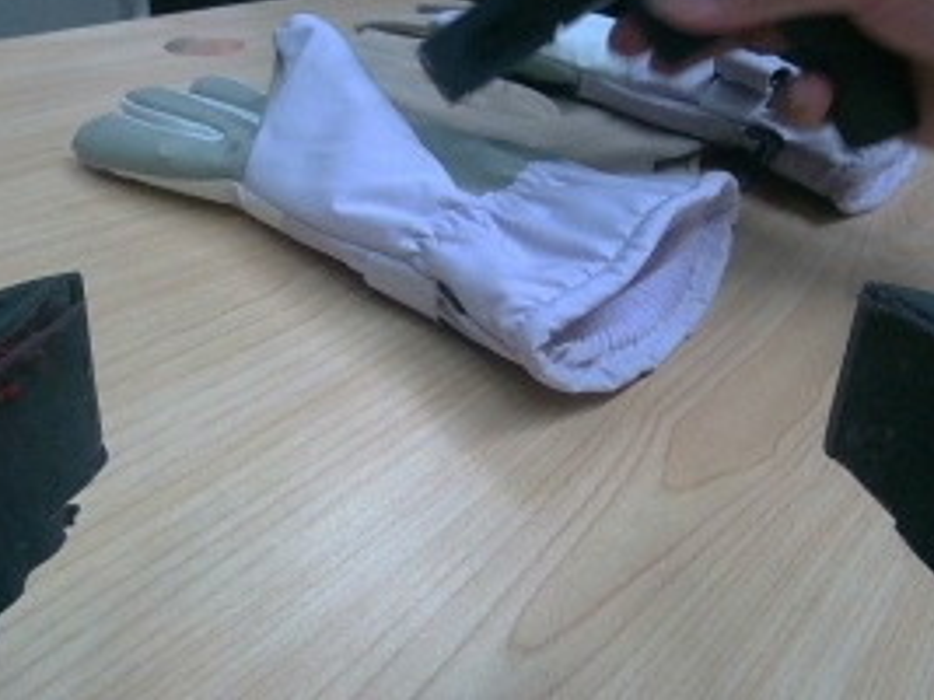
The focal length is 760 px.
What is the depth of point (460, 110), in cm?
38.2
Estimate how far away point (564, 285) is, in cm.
19.8
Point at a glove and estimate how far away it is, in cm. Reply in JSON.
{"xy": [554, 253], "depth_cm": 21.2}
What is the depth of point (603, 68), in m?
0.358
